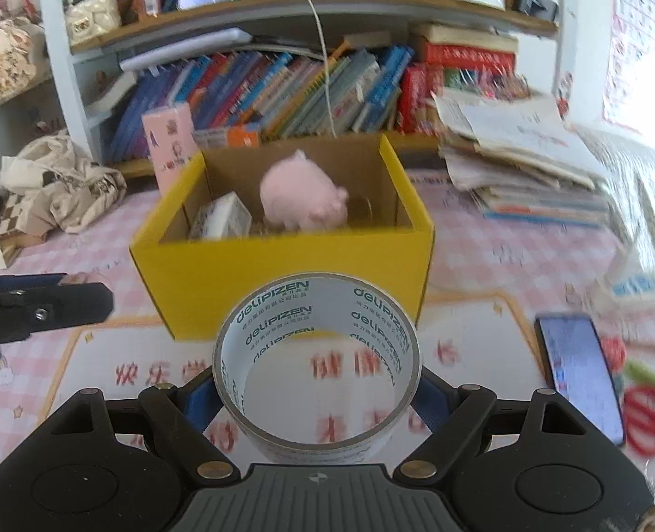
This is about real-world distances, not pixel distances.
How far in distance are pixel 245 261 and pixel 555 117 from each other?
2.111 ft

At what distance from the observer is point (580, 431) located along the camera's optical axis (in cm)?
6.0

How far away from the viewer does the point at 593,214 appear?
1.484 feet

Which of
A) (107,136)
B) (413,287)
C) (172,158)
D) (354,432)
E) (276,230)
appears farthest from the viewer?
(107,136)

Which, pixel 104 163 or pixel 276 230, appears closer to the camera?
pixel 276 230

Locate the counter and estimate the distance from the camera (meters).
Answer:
(490, 219), 0.481 meters

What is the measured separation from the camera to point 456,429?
69mm

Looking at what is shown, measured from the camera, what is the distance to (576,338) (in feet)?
0.937

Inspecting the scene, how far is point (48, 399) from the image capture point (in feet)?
0.835

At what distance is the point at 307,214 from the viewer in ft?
1.194

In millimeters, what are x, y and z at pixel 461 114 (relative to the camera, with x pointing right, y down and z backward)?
(215, -245, -488)

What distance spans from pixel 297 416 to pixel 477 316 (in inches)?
8.16

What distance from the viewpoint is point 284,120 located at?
2.064 ft

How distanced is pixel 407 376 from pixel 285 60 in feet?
2.001

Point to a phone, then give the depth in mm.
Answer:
(575, 373), 255 mm

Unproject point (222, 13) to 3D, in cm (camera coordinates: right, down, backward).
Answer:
(-18.2, -46.2, -48.4)

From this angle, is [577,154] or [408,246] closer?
[408,246]

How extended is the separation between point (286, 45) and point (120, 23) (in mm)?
325

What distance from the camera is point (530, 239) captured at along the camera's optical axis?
0.443 metres
